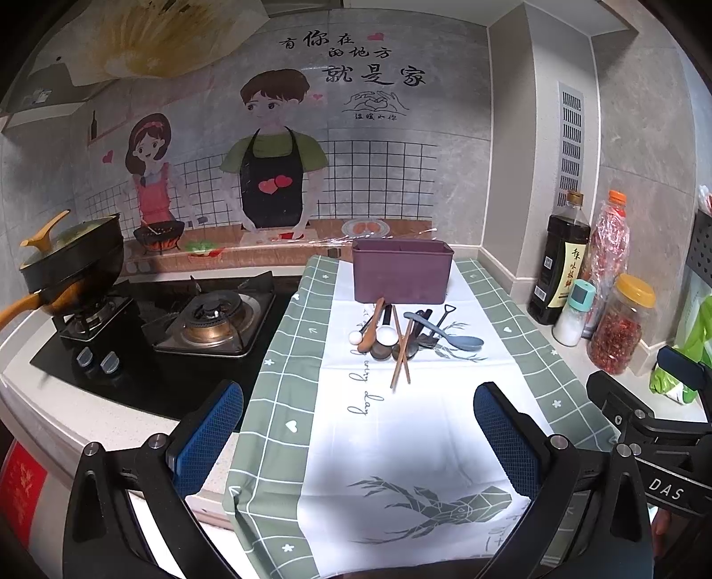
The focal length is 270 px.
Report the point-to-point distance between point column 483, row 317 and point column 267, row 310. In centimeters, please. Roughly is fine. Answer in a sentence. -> As the crow flies, point column 483, row 317 to point column 267, row 310 is 41 centimetres.
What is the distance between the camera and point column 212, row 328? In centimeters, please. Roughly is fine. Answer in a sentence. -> Point column 212, row 328 appears at a camera distance of 42 centimetres.
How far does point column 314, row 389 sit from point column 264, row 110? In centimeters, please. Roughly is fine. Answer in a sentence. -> The direct distance between point column 264, row 110 and point column 314, row 389 works out to 61 centimetres.
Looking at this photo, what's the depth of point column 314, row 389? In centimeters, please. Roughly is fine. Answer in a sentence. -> The camera's distance to point column 314, row 389 comes out to 34 centimetres.
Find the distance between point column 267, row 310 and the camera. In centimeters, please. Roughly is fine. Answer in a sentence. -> From the viewpoint of this photo, point column 267, row 310 is 50 centimetres away.
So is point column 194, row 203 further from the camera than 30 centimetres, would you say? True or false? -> true
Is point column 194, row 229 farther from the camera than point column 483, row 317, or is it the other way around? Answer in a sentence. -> Out of point column 194, row 229 and point column 483, row 317, the one further from the camera is point column 194, row 229.
